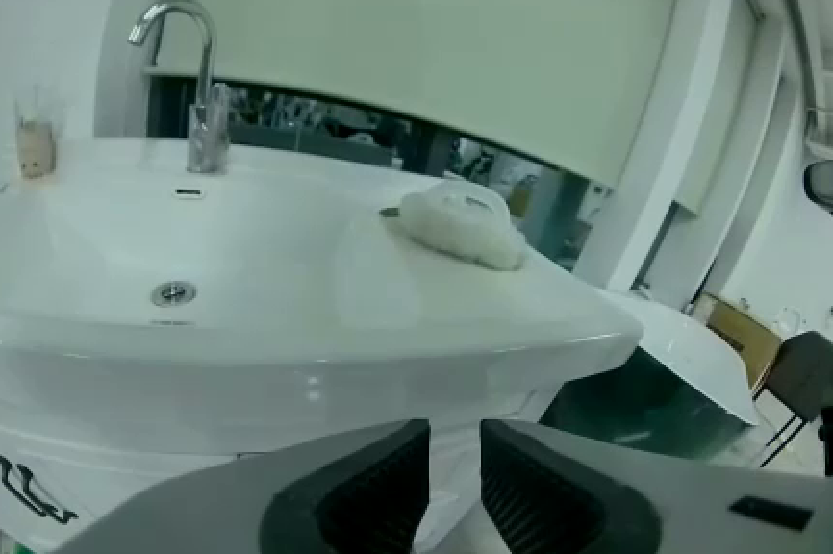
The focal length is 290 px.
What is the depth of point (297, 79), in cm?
52.4
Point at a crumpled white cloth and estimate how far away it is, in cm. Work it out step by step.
Pixel: (460, 224)
Edge pixels: (401, 200), (523, 240)
Span in the image = √((523 − 401)² + (240 − 200)²) = 128 px
True span ≈ 16.7 cm
Distance = focal length × true span / span in the image = 290 × 16.7 / 128 = 37.8 cm
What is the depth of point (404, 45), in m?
0.569
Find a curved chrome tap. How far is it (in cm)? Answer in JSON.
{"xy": [201, 135], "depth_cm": 32.5}
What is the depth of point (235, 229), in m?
0.359
